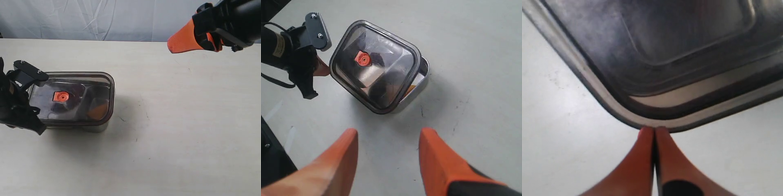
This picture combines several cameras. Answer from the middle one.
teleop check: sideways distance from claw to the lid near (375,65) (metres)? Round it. left 0.03
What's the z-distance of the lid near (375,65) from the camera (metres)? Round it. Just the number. 0.46
